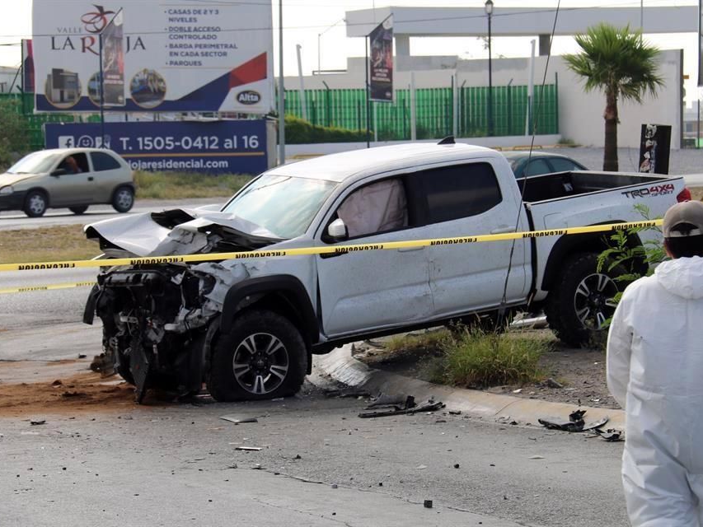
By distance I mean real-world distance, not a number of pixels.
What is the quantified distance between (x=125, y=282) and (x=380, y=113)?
165 ft

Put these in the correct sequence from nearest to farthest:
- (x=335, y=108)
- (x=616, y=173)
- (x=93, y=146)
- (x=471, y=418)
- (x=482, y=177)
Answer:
1. (x=471, y=418)
2. (x=482, y=177)
3. (x=616, y=173)
4. (x=93, y=146)
5. (x=335, y=108)

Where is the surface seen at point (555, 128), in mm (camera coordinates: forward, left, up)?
(61429, -10505, 6926)

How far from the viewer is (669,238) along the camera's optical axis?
14.3 feet

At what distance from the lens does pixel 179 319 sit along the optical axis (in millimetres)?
9084

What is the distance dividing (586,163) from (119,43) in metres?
18.7

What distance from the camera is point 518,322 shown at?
12553 millimetres

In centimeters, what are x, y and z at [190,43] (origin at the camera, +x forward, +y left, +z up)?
(4750, 637, 874)

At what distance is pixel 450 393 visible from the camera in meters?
9.33

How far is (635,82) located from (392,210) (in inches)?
703

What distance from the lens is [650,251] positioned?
356 inches

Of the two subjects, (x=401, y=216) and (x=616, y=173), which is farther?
(x=616, y=173)

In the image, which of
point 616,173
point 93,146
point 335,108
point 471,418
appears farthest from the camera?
point 335,108

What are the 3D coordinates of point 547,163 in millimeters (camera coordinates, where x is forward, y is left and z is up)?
(21091, -3461, 1767)

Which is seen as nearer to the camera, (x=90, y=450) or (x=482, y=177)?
(x=90, y=450)

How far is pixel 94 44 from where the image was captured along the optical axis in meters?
46.6

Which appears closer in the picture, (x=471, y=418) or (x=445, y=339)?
(x=471, y=418)

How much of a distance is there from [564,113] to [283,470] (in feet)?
183

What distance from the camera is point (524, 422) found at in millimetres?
8512

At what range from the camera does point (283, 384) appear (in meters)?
9.48

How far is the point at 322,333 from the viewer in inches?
379

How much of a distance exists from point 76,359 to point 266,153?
108 ft

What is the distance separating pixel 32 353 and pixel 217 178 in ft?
102
